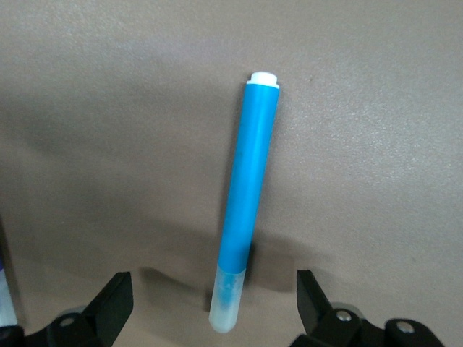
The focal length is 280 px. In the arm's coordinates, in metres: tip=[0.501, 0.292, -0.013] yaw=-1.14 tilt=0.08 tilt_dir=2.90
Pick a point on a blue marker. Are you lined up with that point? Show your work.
Blue marker: pixel (262, 90)
Spot straight below the gripper: (214, 276)
Gap right in the picture ≈ 0.025 m
Gap up in the picture ≈ 0.102 m
Picture right, in the arm's axes = (cos(yaw), sin(yaw)) = (cos(-1.14), sin(-1.14)) = (0.418, -0.909)
Picture up, in the arm's axes = (-sin(yaw), cos(yaw)) = (0.909, 0.418)
Move = gap right * picture right + gap up * picture up = 0.025 * (0.418, -0.909) + 0.102 * (0.909, 0.418) = (0.103, 0.020) m
New position = tip + move = (0.501, 0.292) + (0.103, 0.020) = (0.604, 0.312) m
Distance to move = sqrt(0.103^2 + 0.020^2) = 0.105 m
Lined up (within 0.02 m)? 0.105 >= 0.02, so no
